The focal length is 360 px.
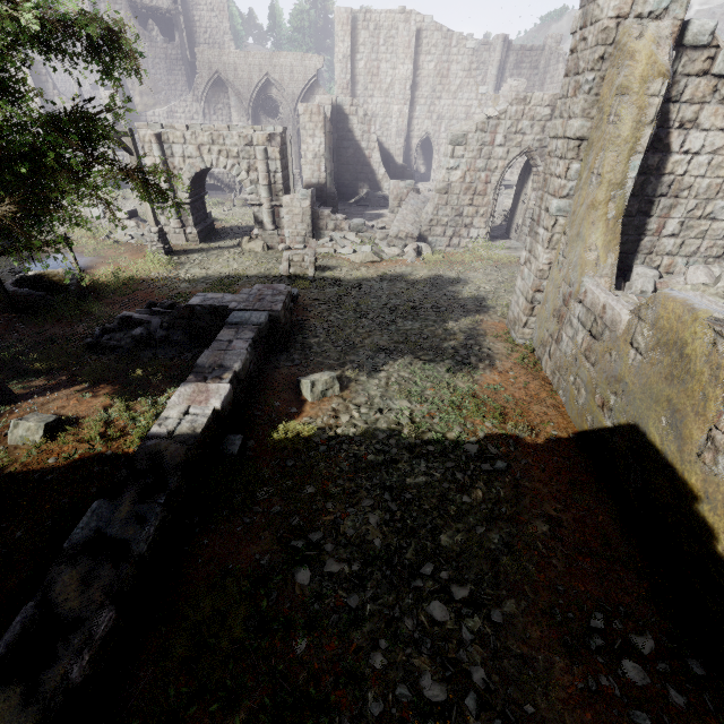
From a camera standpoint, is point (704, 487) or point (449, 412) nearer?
point (704, 487)

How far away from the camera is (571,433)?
6750 millimetres

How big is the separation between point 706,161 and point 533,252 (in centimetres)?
355

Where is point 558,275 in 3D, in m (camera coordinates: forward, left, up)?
(8.23, -4.46, 1.97)

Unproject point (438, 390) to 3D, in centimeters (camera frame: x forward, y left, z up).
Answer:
(792, -167, -63)

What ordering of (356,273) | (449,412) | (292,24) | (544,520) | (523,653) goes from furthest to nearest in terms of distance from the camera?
(292,24), (356,273), (449,412), (544,520), (523,653)

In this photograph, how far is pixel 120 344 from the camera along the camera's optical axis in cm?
909

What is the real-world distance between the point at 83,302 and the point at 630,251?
49.5 ft

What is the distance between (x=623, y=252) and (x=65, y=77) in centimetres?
5609

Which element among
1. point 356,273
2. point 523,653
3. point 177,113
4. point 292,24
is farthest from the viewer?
point 292,24

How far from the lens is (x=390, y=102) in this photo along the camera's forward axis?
102 ft

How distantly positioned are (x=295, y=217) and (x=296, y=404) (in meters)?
12.6

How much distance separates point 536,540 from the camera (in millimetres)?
4941

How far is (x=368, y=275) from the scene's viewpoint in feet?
47.7

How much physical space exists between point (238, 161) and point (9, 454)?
575 inches

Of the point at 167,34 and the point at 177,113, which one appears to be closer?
the point at 177,113

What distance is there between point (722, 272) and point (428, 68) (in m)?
31.4

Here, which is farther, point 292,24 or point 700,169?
point 292,24

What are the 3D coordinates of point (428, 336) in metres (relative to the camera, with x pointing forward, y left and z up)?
(10.07, -1.84, 0.71)

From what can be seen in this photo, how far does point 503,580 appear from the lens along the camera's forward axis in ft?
14.8

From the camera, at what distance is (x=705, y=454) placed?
4160 millimetres

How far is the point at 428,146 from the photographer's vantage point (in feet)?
133

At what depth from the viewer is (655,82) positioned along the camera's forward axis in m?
6.11
